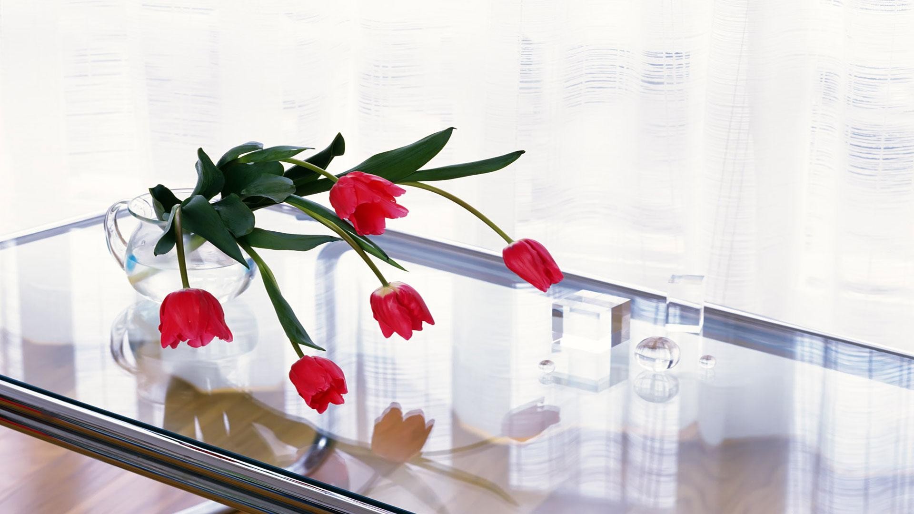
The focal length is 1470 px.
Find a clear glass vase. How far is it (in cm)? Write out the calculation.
Pixel: (166, 264)
Opposite edges: (104, 224), (243, 290)
Span in pixels = √((243 − 104)² + (290 − 224)²) = 154 px
Actual span ≈ 14.7 cm
Depth = focal length × actual span / span in pixels = 1470 × 14.7 / 154 = 140.3 cm
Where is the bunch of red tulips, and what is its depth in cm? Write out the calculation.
Pixel: (348, 224)
Opposite edges: (158, 250), (538, 242)
Span in pixels = √((538 − 158)² + (250 − 242)²) = 380 px
Actual span ≈ 32.1 cm
Depth = focal length × actual span / span in pixels = 1470 × 32.1 / 380 = 124.2 cm
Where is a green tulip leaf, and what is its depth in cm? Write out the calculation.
Pixel: (390, 162)
Opposite edges: (295, 193), (452, 131)
Span in pixels = √((452 − 295)² + (193 − 131)²) = 169 px
Actual span ≈ 15.5 cm
Depth = focal length × actual span / span in pixels = 1470 × 15.5 / 169 = 134.8 cm
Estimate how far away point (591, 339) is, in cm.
139.8
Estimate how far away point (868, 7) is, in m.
1.776
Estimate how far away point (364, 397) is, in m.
1.282
